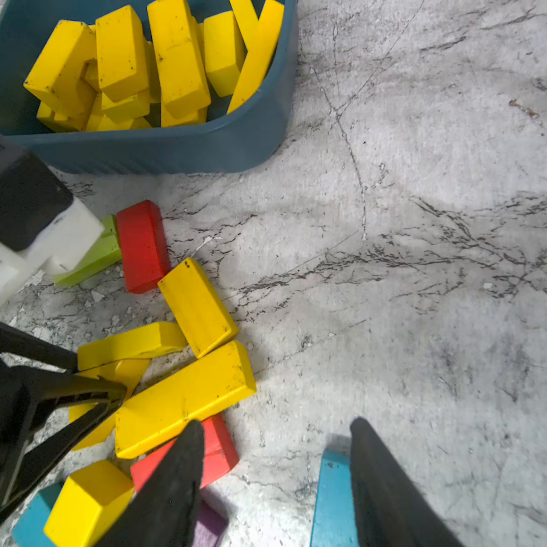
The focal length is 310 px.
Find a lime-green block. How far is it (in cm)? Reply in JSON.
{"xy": [104, 253], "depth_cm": 23.0}
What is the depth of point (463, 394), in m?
0.168
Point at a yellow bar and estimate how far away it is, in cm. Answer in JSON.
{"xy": [214, 382], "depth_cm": 18.7}
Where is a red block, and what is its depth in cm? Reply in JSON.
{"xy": [141, 229], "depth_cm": 22.7}
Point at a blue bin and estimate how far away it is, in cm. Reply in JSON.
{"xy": [226, 145], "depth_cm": 18.2}
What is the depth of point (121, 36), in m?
0.212
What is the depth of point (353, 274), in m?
0.197
